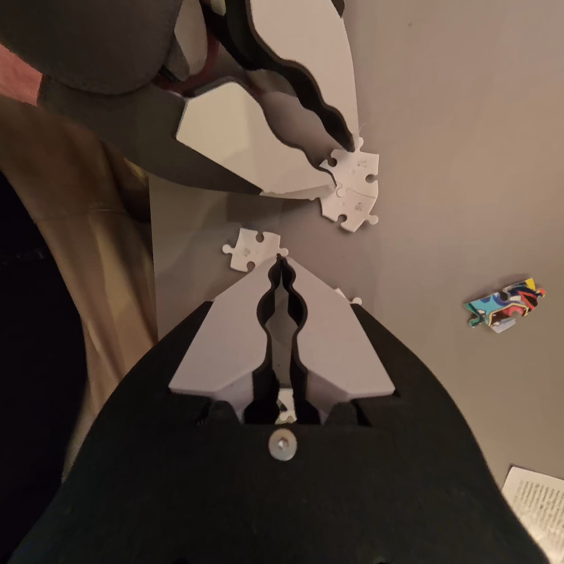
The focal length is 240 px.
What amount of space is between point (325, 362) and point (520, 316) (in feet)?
0.506

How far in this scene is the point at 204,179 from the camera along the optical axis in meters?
0.092

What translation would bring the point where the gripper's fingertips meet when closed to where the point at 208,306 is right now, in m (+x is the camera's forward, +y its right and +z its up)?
(-0.060, -0.029, -0.025)

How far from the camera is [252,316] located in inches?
3.47

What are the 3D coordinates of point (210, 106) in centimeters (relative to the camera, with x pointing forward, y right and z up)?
(8.1, -2.5, 6.0)

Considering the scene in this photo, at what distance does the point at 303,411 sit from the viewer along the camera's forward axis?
0.520 feet

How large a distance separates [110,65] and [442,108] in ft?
0.553

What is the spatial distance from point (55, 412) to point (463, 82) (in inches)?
13.07

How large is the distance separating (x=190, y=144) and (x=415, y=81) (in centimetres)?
14.5

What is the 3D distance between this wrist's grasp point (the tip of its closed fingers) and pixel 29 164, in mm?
180

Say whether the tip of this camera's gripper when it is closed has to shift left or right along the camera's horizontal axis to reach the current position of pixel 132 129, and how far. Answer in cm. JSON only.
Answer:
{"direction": "left", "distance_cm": 4.7}

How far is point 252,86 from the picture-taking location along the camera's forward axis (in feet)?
0.487

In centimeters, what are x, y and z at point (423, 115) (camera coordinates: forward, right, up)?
(14.2, 8.5, 10.0)

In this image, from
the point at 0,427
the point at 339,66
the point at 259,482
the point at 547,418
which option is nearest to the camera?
the point at 259,482

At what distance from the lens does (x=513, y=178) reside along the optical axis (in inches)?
5.56

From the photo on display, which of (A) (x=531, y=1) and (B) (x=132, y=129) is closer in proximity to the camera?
(B) (x=132, y=129)

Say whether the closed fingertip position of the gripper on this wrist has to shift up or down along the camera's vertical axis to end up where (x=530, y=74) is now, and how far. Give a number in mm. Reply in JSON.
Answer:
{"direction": "up", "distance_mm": 105}

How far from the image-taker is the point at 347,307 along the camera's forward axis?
0.308 feet

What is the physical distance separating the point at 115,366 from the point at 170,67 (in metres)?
0.197

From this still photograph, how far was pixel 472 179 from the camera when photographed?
14.3cm

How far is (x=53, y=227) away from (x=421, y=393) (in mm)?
226

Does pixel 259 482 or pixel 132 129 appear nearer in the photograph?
pixel 259 482

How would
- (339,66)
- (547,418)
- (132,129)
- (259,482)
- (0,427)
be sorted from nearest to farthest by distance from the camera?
(259,482) < (132,129) < (339,66) < (0,427) < (547,418)

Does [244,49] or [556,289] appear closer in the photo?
[244,49]

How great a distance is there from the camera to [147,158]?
0.260 feet

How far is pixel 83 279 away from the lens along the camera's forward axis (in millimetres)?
171

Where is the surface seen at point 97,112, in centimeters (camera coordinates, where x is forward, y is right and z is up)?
(6.7, -5.3, 4.8)
